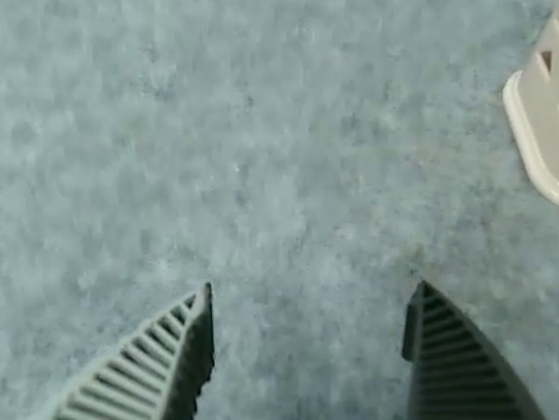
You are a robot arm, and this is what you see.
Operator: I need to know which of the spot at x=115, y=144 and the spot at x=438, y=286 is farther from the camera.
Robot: spot at x=115, y=144
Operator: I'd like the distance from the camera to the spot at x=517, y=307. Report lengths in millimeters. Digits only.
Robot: 167
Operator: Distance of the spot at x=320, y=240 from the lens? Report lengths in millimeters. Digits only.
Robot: 178
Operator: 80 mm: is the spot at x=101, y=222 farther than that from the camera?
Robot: Yes.
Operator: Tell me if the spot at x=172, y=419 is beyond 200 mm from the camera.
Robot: No.
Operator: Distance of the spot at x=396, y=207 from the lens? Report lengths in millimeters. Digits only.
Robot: 184
